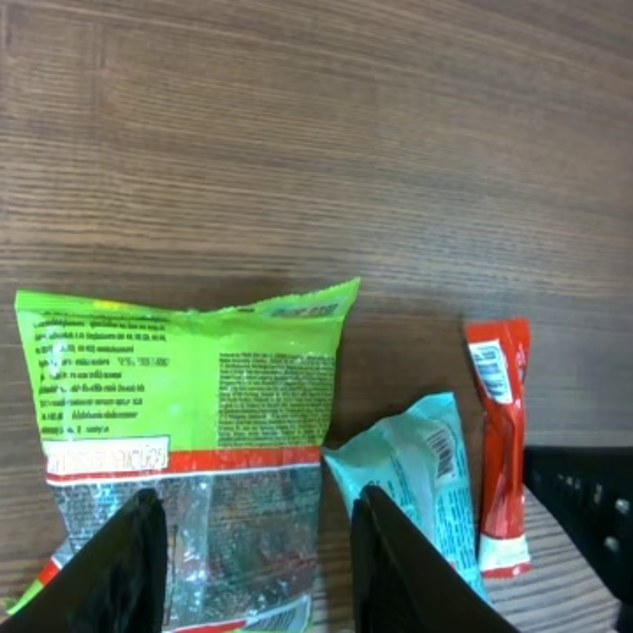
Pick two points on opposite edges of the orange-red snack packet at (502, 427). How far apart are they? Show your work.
True size ≈ 14.0 cm
Opposite edges: (496, 321), (512, 576)
Apparent size = √((512 − 496)² + (576 − 321)²) = 256 px
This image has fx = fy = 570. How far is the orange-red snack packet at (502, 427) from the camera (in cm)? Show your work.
Distance = focal length × true size / apparent size = 570 × 14.0 / 256 = 31.2 cm
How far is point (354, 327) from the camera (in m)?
0.288
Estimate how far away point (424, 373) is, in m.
0.306
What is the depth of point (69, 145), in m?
0.233
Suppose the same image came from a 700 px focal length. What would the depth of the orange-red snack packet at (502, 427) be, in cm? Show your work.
Distance = focal length × true size / apparent size = 700 × 14.0 / 256 = 38.3 cm
